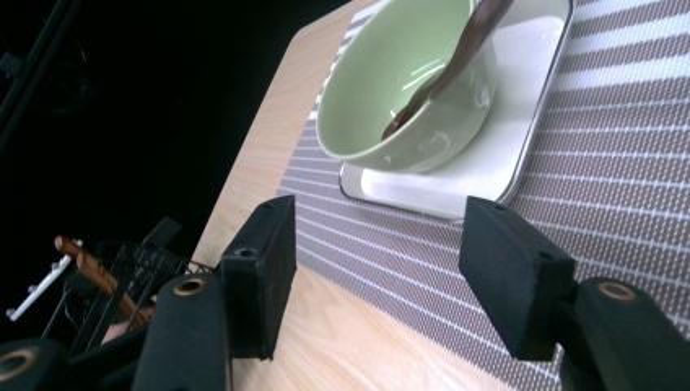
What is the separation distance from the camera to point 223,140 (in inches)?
47.04

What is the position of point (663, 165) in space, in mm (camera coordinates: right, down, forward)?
(132, -12, 145)

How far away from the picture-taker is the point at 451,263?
204 mm

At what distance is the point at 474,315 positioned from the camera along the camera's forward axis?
18.2 centimetres

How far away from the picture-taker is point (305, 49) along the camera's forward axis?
1.775 ft

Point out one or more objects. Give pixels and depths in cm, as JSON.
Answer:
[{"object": "spoon", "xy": [466, 49], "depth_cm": 14.7}]

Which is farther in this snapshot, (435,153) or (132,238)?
(132,238)

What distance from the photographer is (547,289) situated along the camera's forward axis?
68mm

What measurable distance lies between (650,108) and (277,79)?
0.525 meters

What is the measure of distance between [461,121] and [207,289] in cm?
16.1

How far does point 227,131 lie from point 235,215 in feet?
2.577

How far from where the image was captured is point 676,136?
0.479 feet

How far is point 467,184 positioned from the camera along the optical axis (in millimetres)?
213

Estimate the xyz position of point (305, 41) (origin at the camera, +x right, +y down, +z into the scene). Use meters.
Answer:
(-0.062, -0.242, 0.557)

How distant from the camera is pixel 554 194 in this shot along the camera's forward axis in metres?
0.174

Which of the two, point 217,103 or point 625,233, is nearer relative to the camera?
point 625,233

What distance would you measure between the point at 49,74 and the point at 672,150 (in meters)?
1.190
